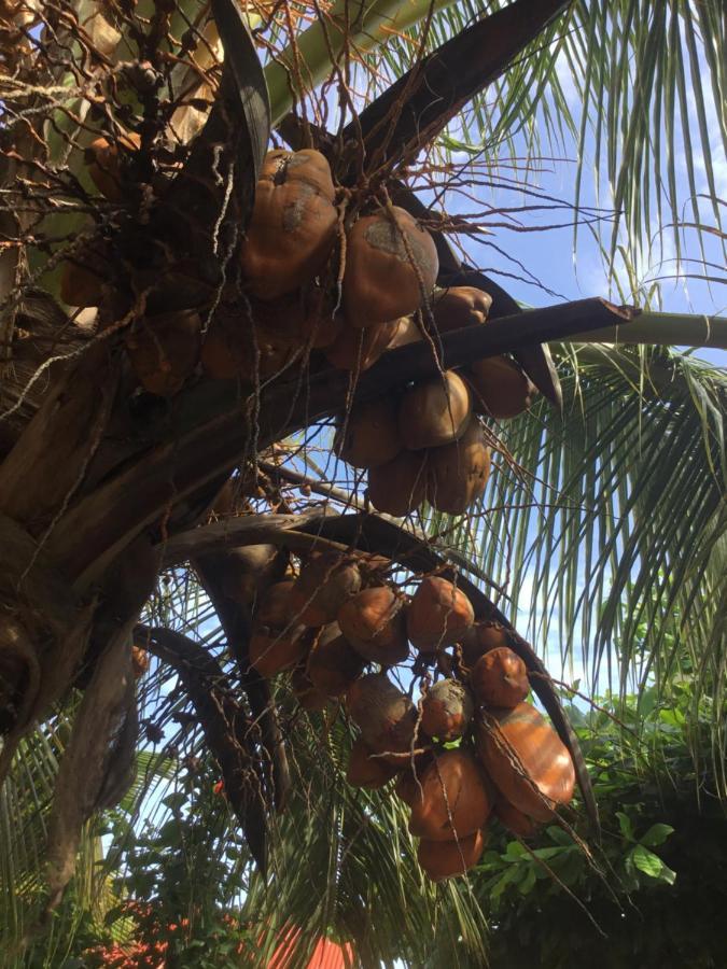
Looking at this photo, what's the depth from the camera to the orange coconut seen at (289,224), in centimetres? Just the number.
194.7

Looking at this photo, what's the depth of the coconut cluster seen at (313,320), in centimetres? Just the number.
200.9

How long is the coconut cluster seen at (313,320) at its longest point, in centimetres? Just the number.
69.6

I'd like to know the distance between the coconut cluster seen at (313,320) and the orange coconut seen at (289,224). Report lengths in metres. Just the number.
0.140

